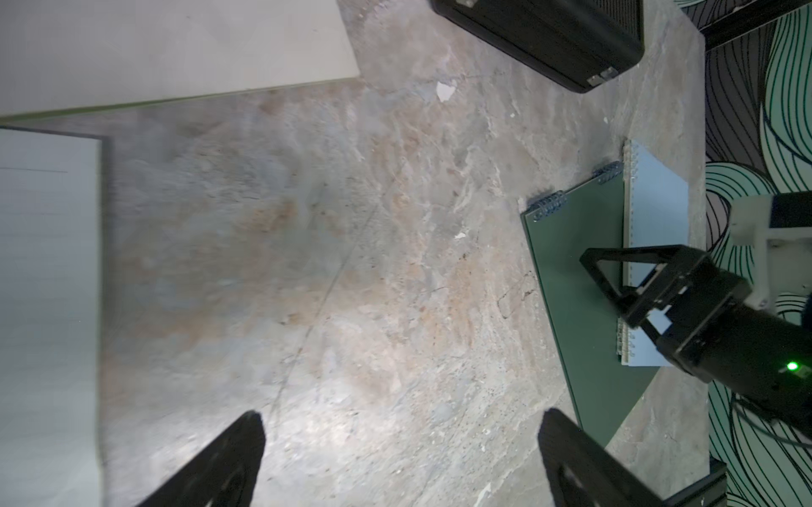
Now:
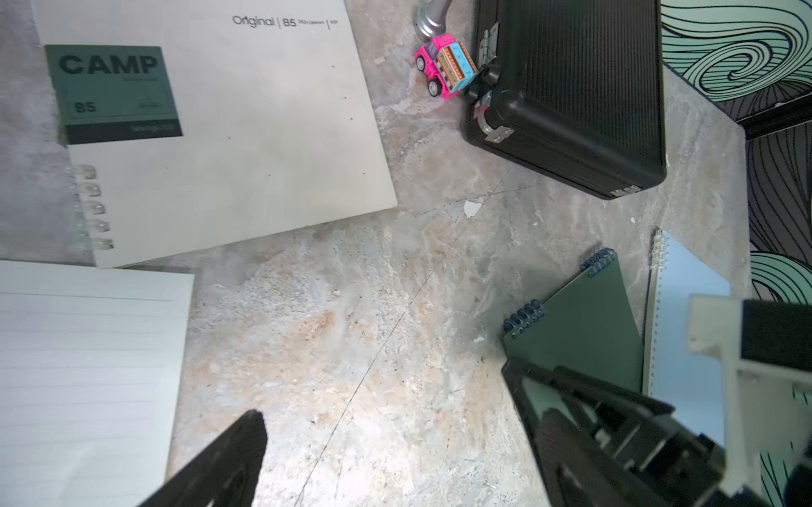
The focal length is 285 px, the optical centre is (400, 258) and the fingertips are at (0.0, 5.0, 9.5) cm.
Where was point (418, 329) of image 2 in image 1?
[394, 223]
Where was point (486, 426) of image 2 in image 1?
[471, 323]
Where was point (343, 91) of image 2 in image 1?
out of view
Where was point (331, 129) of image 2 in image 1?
out of view
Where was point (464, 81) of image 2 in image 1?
out of view
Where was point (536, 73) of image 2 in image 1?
out of view
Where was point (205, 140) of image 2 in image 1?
out of view
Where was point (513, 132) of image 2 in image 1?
out of view
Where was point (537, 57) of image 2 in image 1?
out of view
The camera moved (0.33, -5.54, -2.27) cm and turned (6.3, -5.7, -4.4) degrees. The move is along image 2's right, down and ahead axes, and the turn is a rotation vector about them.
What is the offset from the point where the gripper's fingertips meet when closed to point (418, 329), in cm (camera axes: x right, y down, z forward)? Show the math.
In image 1: (394, 223)
Lens distortion: small, but non-square pixels can throw off triangulation
Depth ≈ 23.5 cm
Right of the camera ≈ 1.4 cm
Down from the camera ≈ 5.4 cm
From the fingertips = (right, down, depth) − fingertips = (1.4, 5.4, 23.5) − (0.0, 5.0, 9.5) = (1.4, 0.4, 14.0) cm
Would the fingertips close on that exact spot? no
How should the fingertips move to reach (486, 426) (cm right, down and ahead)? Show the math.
In image 1: (471, 323)
Lens distortion: small, but non-square pixels can throw off triangulation
Depth ≈ 25.1 cm
Right of the camera ≈ 7.5 cm
Down from the camera ≈ 13.8 cm
From the fingertips = (right, down, depth) − fingertips = (7.5, 13.8, 25.1) − (0.0, 5.0, 9.5) = (7.5, 8.8, 15.6) cm
Would the fingertips close on that exact spot? no
